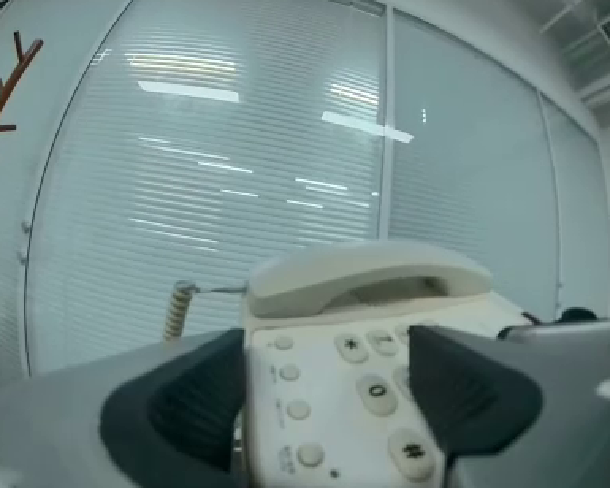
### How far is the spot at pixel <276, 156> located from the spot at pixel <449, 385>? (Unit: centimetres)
56.0

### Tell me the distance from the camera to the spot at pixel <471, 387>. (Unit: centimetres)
5.5

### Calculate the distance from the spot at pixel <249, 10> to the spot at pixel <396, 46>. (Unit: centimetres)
50.0

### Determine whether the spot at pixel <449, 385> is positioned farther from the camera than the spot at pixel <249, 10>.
no

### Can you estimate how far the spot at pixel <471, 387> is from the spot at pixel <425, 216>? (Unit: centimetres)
66.1

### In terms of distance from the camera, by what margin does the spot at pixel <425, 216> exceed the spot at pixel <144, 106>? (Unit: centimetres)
14.6

